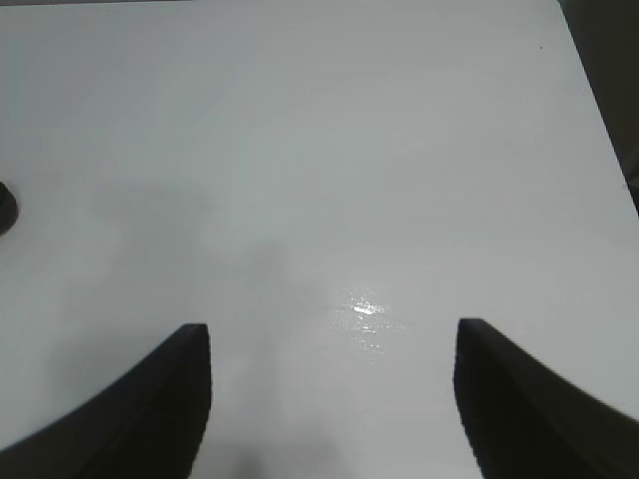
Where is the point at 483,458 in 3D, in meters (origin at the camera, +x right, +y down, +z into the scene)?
(0.034, 0.048, 0.103)

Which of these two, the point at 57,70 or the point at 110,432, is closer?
the point at 110,432

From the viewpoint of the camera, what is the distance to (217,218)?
0.417m

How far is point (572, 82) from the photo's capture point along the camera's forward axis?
1.684ft

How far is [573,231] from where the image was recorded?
0.409 m

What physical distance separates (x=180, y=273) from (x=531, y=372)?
1.088 feet

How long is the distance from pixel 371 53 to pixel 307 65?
0.073m

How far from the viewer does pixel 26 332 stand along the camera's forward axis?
14.19 inches

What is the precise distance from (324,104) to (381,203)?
0.131 m

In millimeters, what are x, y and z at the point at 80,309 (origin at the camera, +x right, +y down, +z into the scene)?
(-176, 64, 370)

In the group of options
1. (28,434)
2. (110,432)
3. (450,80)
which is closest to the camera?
(110,432)

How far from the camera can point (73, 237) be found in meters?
0.406

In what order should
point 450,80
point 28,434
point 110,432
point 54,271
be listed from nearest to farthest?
1. point 110,432
2. point 28,434
3. point 54,271
4. point 450,80

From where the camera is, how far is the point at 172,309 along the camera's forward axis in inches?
14.57

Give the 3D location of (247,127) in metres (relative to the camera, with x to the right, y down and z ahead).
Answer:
(-0.069, -0.091, 0.477)

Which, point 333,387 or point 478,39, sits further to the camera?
point 478,39

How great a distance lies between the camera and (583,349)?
353mm

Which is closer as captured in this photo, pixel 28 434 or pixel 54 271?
pixel 28 434

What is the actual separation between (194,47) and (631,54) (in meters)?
0.735

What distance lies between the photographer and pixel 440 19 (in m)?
0.575

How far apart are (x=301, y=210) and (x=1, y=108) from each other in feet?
1.043

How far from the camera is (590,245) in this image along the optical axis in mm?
401

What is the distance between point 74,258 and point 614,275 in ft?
1.369
